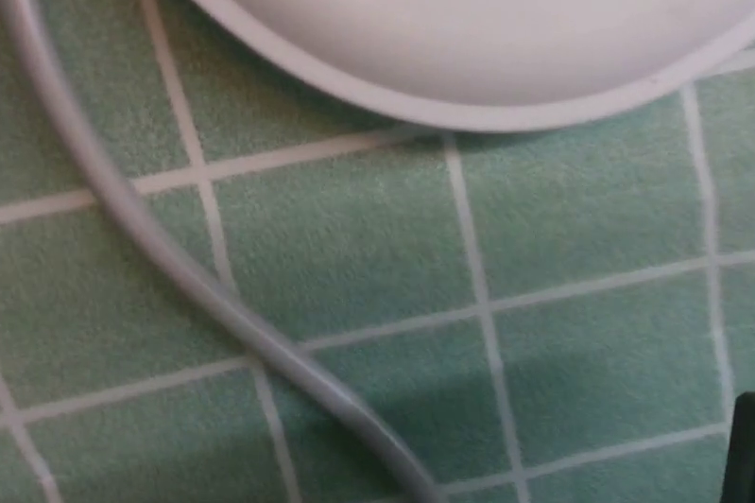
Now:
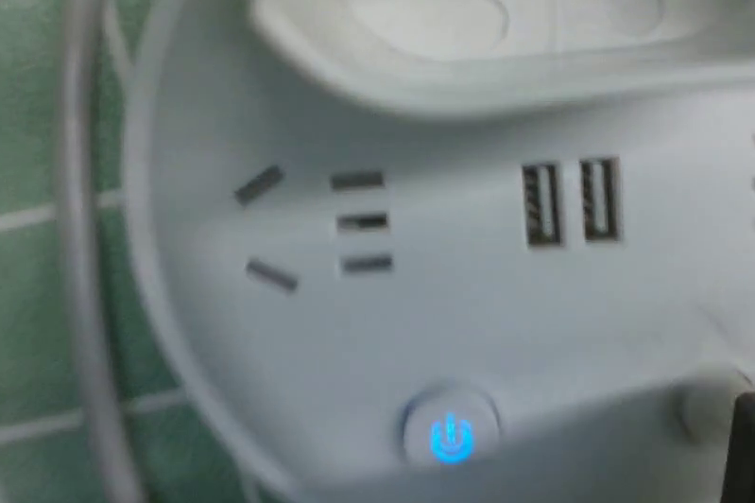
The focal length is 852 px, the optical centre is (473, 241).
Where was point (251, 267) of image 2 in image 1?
out of view
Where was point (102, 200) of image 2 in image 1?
out of view
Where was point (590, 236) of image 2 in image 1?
out of view
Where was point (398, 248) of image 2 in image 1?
out of view
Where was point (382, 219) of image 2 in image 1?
out of view
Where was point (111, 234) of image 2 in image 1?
out of view
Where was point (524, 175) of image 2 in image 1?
out of view
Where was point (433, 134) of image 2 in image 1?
out of view
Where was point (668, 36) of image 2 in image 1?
out of view
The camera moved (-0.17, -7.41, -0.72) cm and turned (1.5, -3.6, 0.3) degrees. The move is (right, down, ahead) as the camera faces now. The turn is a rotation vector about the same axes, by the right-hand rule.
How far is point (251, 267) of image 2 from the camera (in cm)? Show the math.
In image 1: out of view, so can't triangulate
Depth ≈ 12.7 cm
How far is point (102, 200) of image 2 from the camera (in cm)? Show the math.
In image 1: out of view, so can't triangulate
Depth ≈ 15.3 cm
